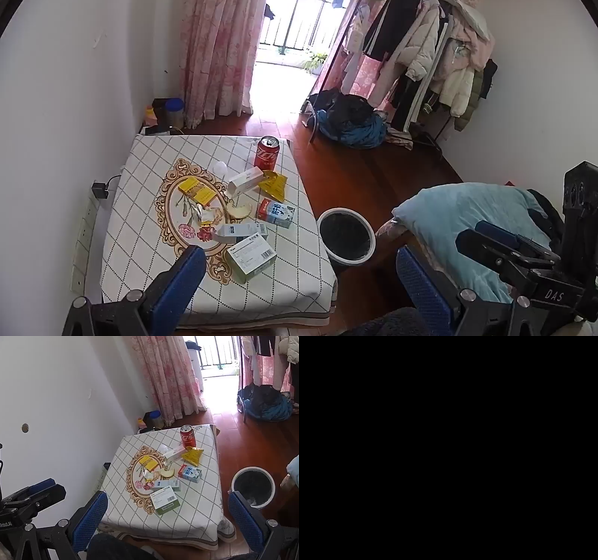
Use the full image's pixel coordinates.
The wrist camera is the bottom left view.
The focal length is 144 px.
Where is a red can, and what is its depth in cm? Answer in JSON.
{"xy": [188, 435], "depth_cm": 62.1}
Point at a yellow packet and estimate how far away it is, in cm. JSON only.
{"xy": [192, 456], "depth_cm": 60.9}
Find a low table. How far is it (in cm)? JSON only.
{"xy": [197, 516], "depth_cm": 45.2}
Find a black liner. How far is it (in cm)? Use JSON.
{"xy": [254, 487], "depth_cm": 74.5}
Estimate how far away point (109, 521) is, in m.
0.525
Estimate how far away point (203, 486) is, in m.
0.532
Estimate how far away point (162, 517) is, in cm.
48.1
